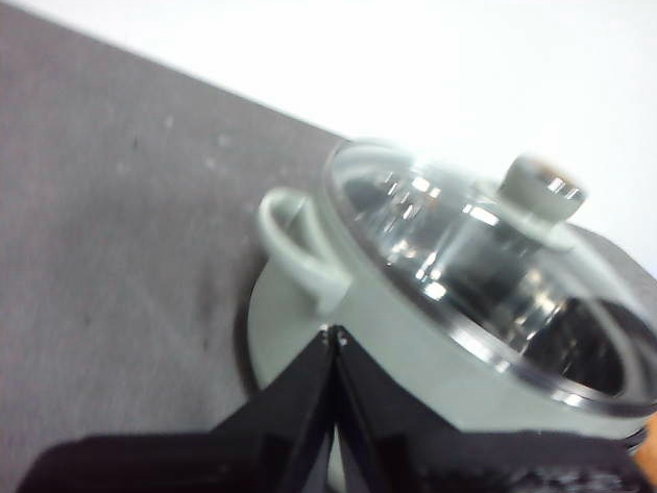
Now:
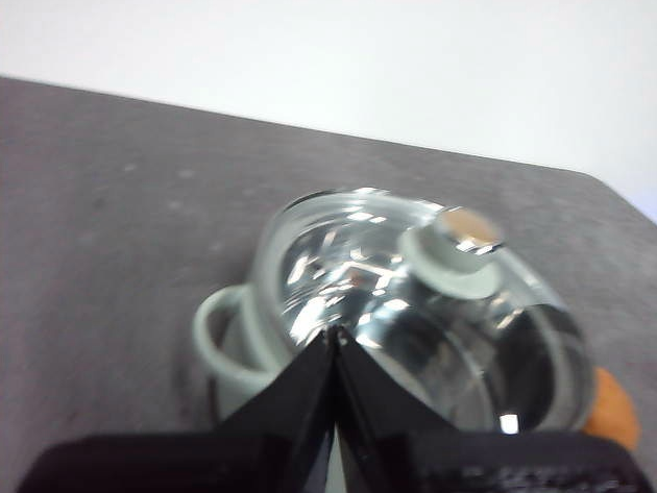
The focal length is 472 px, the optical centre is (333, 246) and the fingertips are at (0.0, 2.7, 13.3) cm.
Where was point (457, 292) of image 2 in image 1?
[538, 233]
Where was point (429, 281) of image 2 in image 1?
[509, 219]
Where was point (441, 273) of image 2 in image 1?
[523, 214]
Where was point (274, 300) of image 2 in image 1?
[345, 203]
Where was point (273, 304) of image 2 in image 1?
[344, 205]
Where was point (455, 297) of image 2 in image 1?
[534, 239]
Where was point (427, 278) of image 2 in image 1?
[507, 216]
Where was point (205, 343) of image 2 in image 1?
[271, 226]
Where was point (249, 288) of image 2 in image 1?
[310, 199]
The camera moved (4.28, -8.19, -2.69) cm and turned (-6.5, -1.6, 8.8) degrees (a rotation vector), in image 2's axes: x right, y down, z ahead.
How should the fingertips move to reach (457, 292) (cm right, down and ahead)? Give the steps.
Same point in image 1: (538, 233)
Lens distortion: small
With the camera's turn undone = (538, 233) rotated by (6.5, 1.6, -8.8) degrees = (548, 145)
Parallax in y = 145 − 292 = -147 px
Pixels from centre = 145 − 246 = -101 px
Depth = (focal length × move down − pixels from centre × move ahead) ÷ parallax = (472 × (-8.19) − (-101) × (-2.69)) ÷ (-147) = (-3865.68 − 271.69) ÷ (-147) = -4137.37 ÷ (-147) = 28.1 cm
Right of the camera = (x − centre x) × depth ÷ focal length = (457 − 333) × 28.1 ÷ 472 = 7.4 cm
Down from the camera = (y − centre y) × depth ÷ focal length = (292 − 246) × 28.1 ÷ 472 = 2.7 cm
From the fingertips = (right, down, depth) − fingertips = (7.4, 2.7, 28.1) − (0.0, 2.7, 13.3) = (7.4, 0.0, 14.8) cm
Is that point where the fingertips would close? no
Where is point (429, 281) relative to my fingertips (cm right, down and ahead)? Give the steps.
Same point in image 1: (509, 219)
Lens distortion: small
With the camera's turn undone = (509, 219) rotated by (6.5, 1.6, -8.8) degrees = (517, 136)
Parallax in y = 136 − 281 = -145 px
Pixels from centre = 136 − 246 = -110 px
Depth = (focal length × move down − pixels from centre × move ahead) ÷ parallax = (472 × (-8.19) − (-110) × (-2.69)) ÷ (-145) = (-3865.68 − 295.9) ÷ (-145) = -4161.58 ÷ (-145) = 28.7 cm
Right of the camera = (x − centre x) × depth ÷ focal length = (429 − 333) × 28.7 ÷ 472 = 5.8 cm
Down from the camera = (y − centre y) × depth ÷ focal length = (281 − 246) × 28.7 ÷ 472 = 2.1 cm
From the fingertips = (right, down, depth) − fingertips = (5.8, 2.1, 28.7) − (0.0, 2.7, 13.3) = (5.8, -0.6, 15.4) cm
Is that point where the fingertips would close? no
